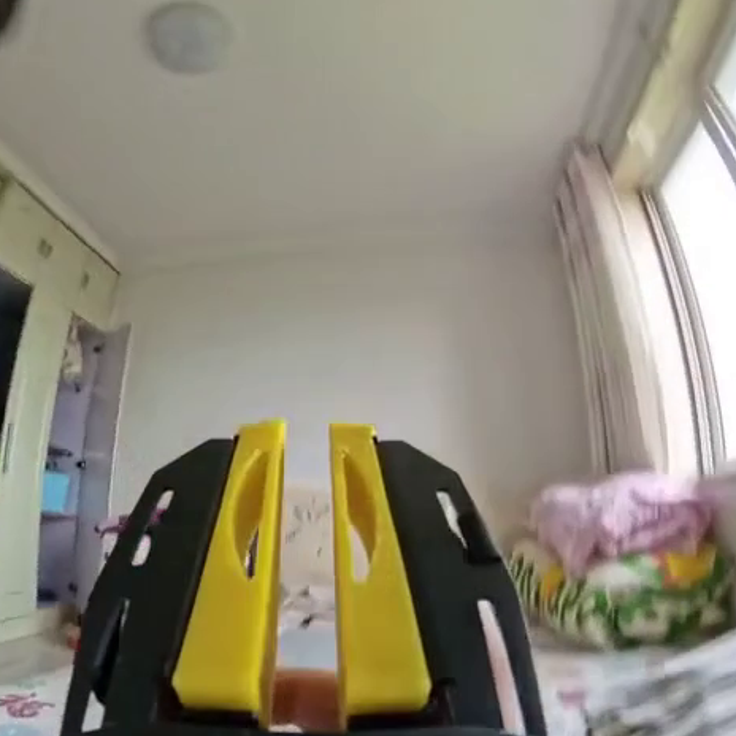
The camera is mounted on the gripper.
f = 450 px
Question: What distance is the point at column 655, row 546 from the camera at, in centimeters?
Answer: Around 215 centimeters

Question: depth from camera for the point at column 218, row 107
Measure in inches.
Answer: Around 139 inches

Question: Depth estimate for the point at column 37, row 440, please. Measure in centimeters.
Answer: Around 370 centimeters

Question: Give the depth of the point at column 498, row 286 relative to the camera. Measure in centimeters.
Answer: Around 477 centimeters

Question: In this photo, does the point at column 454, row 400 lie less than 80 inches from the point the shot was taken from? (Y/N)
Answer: N

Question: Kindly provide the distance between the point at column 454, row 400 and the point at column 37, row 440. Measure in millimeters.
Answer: Around 4214 millimeters

